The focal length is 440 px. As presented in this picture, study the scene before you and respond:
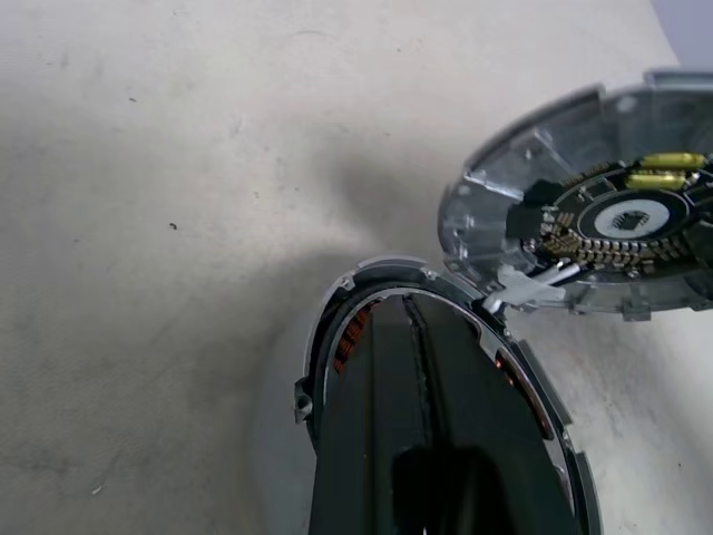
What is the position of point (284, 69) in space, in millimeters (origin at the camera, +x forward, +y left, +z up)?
(174, 29, 80)

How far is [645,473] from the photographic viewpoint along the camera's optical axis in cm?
21.1

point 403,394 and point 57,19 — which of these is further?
point 57,19

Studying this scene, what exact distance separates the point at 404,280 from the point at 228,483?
0.080 meters

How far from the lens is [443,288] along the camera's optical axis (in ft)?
0.485

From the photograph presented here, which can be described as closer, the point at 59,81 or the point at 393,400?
the point at 393,400

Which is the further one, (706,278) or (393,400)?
(706,278)

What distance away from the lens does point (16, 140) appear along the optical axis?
0.112m

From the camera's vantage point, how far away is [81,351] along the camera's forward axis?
4.14 inches

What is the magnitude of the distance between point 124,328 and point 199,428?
0.105ft

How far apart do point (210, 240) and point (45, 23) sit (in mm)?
78

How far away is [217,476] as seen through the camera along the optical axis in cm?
11.1

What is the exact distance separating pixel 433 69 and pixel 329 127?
0.089 meters

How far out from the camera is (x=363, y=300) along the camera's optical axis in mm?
138

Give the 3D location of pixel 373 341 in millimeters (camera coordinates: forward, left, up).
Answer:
(74, -3, -12)

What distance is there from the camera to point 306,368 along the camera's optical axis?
118 millimetres

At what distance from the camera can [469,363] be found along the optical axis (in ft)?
0.226

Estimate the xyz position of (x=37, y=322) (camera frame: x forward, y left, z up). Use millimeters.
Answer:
(103, 75, -13)

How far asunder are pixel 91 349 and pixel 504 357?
12.4cm

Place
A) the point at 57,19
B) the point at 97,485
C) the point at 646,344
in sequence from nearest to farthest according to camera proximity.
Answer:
the point at 97,485 < the point at 57,19 < the point at 646,344

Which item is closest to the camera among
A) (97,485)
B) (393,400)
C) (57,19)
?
(393,400)

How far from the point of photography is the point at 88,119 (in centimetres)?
12.3
